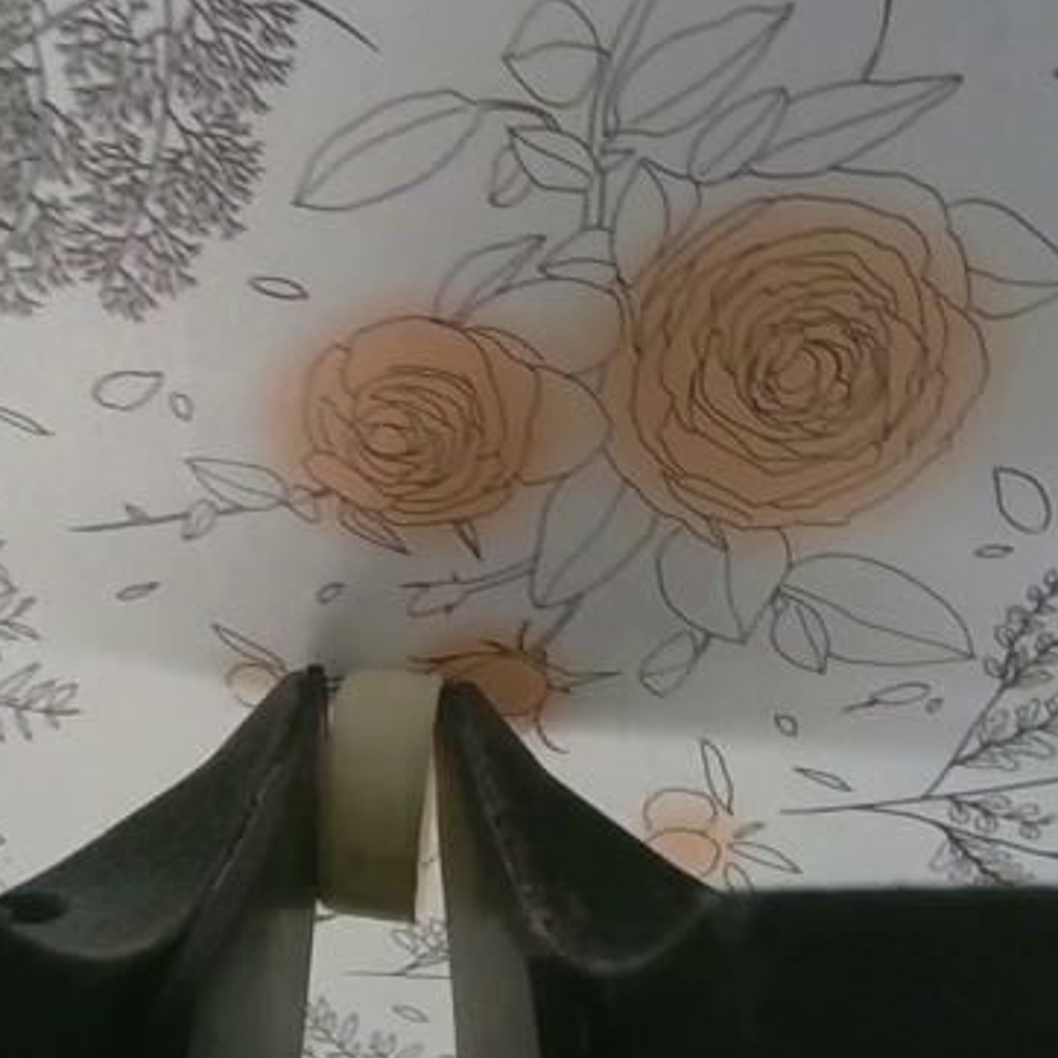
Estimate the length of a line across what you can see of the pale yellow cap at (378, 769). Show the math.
True size ~ 3.0 cm
Endpoints: (365, 916), (387, 671)
Size in pixels = sqrt((387 - 365)**2 + (916 - 671)**2) = 246 px
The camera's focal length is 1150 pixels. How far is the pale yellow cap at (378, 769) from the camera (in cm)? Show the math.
Distance = focal length * true size / size in pixels = 1150 * 3.0 / 246 = 14.0 cm
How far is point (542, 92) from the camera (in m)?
0.111
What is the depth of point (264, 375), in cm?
13.0
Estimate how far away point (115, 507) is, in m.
0.142
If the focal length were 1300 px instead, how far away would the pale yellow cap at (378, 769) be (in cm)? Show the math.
Distance = focal length * true size / size in pixels = 1300 * 3.0 / 246 = 15.9 cm
